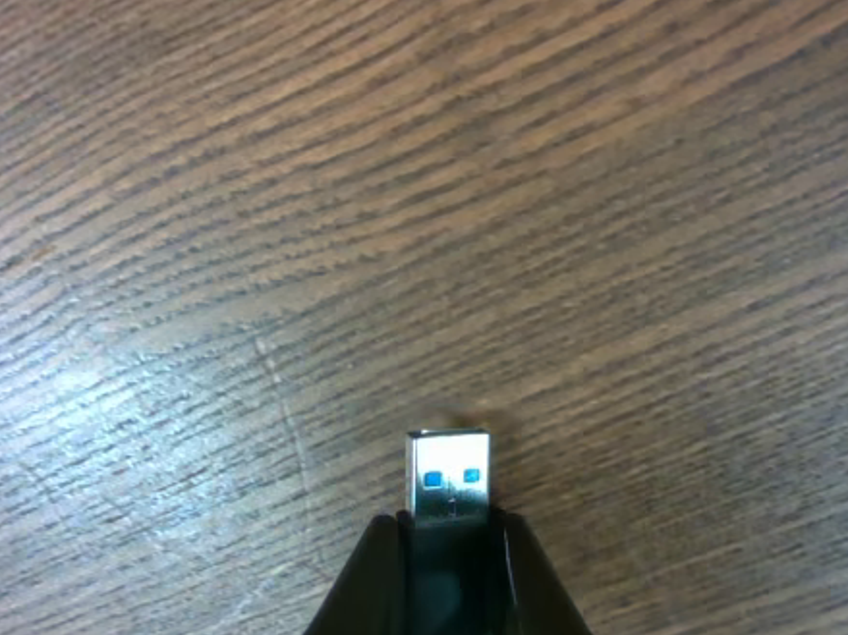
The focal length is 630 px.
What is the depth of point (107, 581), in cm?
10.9
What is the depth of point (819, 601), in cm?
9.3
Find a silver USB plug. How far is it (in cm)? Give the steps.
Location: (449, 452)
Edge pixels: (449, 429), (449, 522)
Size in the image = 522 − 429 = 93 px
True size ≈ 1.3 cm
Distance = focal length × true size / size in the image = 630 × 1.3 / 93 = 8.8 cm
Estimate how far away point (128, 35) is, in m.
0.10
